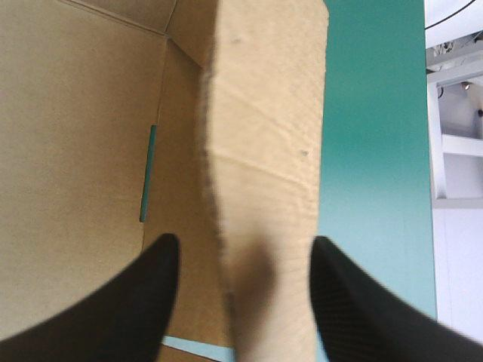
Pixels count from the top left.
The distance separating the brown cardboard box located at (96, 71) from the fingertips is 15 cm.
